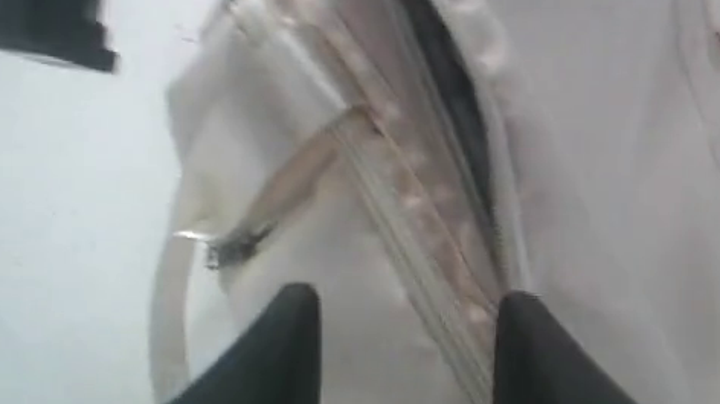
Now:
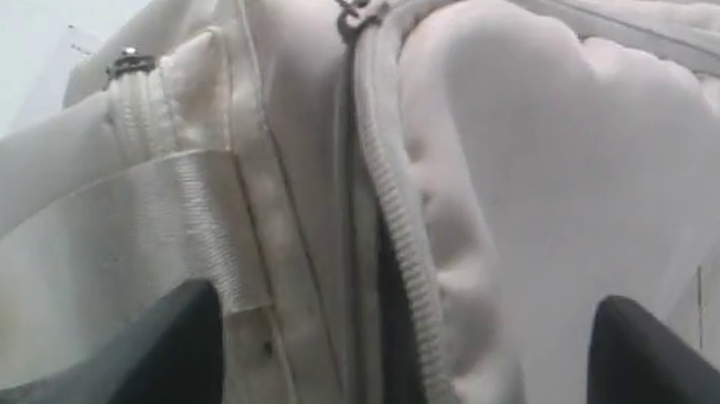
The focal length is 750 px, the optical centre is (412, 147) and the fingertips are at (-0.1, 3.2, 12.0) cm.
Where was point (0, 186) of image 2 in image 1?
[186, 100]
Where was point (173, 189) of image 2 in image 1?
[287, 53]
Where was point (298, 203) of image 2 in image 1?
[363, 43]
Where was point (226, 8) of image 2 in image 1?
out of view
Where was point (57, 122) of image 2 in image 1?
[208, 45]
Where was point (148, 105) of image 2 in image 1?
[257, 10]
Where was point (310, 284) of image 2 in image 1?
[385, 84]
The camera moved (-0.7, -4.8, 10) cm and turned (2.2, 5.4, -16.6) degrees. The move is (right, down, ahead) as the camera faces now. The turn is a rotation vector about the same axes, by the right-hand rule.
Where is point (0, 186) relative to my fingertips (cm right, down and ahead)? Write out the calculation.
Same point in image 1: (186, 100)
Lens distortion: small
With the camera's turn undone = (186, 100) rotated by (-2.2, -5.4, 16.6) degrees = (128, 53)
Disparity in y = 53 - 186 = -133 px
Pixels from centre = 53 - 147 = -94 px
Depth = (focal length * move down - pixels from centre * move ahead) / disparity = (750 * (-4.8) - (-94) * 10) / (-133) = (-3600 - (-940)) / (-133) = -2660 / (-133) = 20.0 cm
Right of the camera ~ -10.8 cm
Down from the camera ~ 1.0 cm
Offset = (right, down, depth) - fingertips = (-10.8, 1.0, 20.0) - (-0.1, 3.2, 12.0) = (-10.7, -2.2, 8.0) cm
Is that point where the fingertips would close? no
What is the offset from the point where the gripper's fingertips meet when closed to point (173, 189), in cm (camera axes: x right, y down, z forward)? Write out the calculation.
Same point in image 1: (287, 53)
Lens distortion: small
With the camera's turn undone = (287, 53) rotated by (-2.2, -5.4, 16.6) degrees = (243, 38)
Disparity in y = 38 - 189 = -151 px
Pixels from centre = 38 - 147 = -109 px
Depth = (focal length * move down - pixels from centre * move ahead) / disparity = (750 * (-4.8) - (-109) * 10) / (-151) = (-3600 - (-1090)) / (-151) = -2510 / (-151) = 16.6 cm
Right of the camera = (x - centre x) * depth / focal length = (173 - 412) * 16.6 / 750 = -5.3 cm
Down from the camera = (y - centre y) * depth / focal length = (189 - 147) * 16.6 / 750 = 0.9 cm
Offset = (right, down, depth) - fingertips = (-5.3, 0.9, 16.6) - (-0.1, 3.2, 12.0) = (-5.2, -2.3, 4.6) cm
Is that point where the fingertips would close? no
